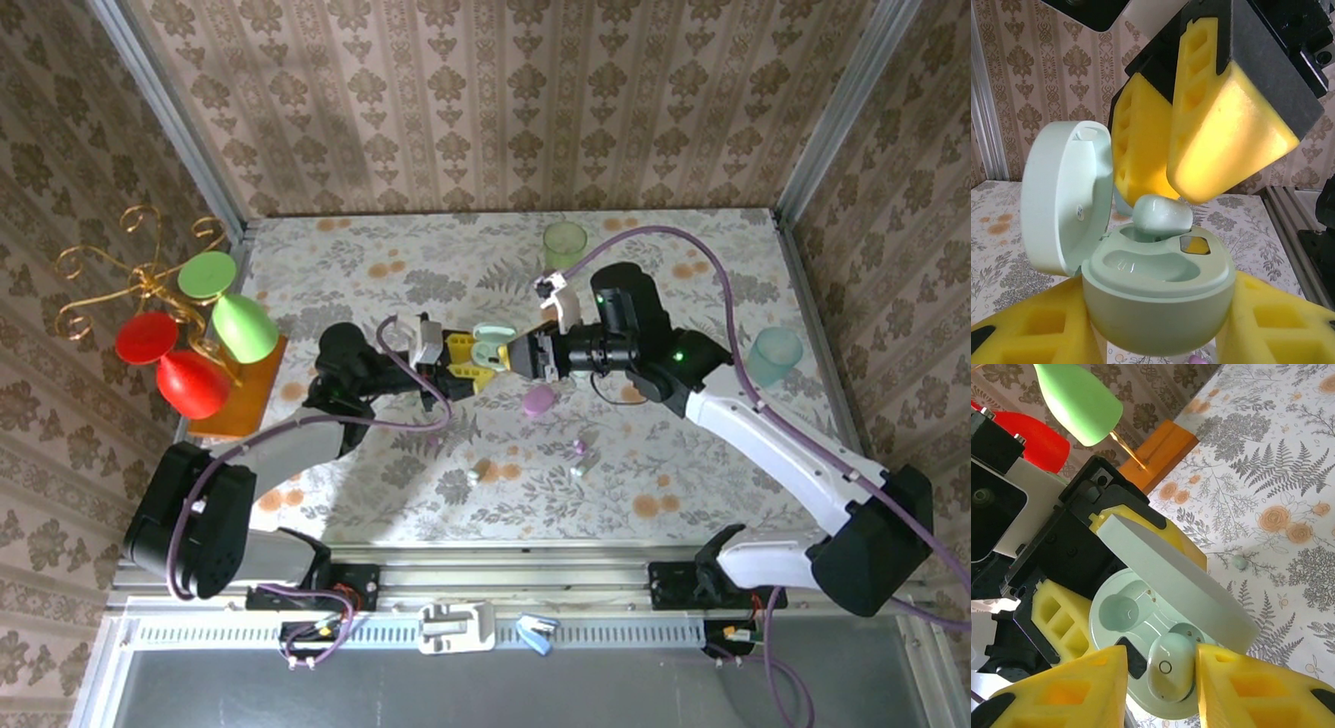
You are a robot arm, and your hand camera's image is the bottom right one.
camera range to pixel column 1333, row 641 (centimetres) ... 29.4
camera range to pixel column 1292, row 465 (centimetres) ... 41.6
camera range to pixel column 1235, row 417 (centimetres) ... 53.2
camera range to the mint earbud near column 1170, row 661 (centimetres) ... 9.4
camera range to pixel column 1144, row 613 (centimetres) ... 11.4
